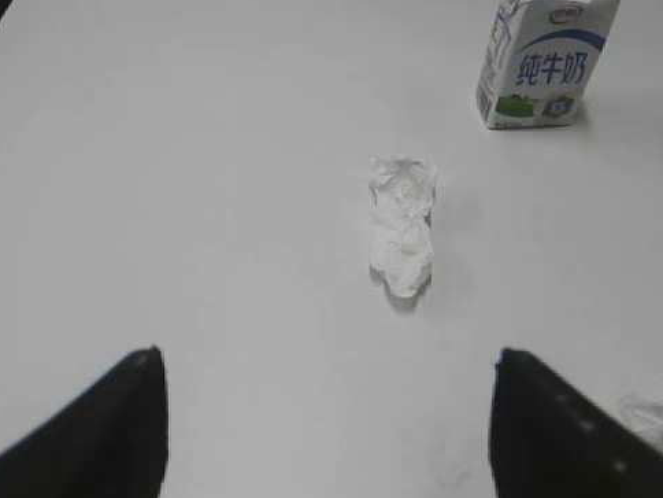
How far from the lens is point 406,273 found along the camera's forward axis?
1.235ft

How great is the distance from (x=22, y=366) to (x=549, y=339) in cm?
28.2

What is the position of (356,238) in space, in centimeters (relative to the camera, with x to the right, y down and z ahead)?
(1.6, -0.7, 41.4)

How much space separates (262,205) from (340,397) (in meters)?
0.139

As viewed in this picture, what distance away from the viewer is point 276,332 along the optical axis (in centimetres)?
37.2

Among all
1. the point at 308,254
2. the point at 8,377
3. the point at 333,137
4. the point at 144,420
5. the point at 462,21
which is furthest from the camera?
the point at 462,21

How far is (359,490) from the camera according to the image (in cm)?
32.2

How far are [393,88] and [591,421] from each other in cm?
43.3

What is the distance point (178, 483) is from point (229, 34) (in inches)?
13.92

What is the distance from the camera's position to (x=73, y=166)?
1.454 feet

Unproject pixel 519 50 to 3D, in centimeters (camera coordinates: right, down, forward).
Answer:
(11.9, -12.6, 42.8)

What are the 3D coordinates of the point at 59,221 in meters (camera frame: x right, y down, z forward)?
(-0.169, -0.017, 0.415)

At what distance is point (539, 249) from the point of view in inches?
16.30

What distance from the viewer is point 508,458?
0.111 metres

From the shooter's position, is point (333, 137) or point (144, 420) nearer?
point (144, 420)

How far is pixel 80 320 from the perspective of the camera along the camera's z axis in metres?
0.373

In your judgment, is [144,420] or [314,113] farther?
[314,113]

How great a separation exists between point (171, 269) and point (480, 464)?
7.83 inches

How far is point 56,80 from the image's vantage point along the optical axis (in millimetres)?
496

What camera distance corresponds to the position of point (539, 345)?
1.224 feet

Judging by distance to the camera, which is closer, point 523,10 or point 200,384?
point 200,384

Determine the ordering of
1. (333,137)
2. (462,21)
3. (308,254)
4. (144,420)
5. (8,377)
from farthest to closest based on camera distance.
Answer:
(462,21) > (333,137) > (308,254) > (8,377) > (144,420)

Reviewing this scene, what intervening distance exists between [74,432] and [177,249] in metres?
0.323
